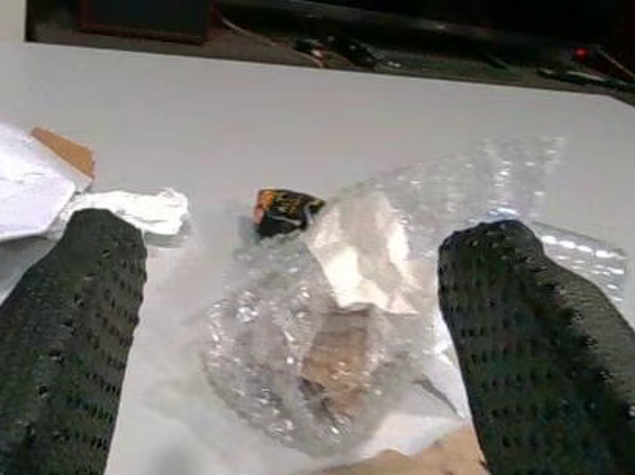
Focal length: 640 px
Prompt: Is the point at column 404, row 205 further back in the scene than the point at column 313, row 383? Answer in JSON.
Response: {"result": true}

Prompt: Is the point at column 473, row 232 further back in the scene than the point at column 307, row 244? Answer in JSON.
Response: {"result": false}

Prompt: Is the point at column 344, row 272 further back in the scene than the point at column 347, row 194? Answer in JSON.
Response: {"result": false}

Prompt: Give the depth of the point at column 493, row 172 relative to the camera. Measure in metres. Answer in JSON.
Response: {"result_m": 0.289}

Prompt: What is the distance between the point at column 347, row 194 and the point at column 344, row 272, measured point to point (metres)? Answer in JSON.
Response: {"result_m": 0.064}

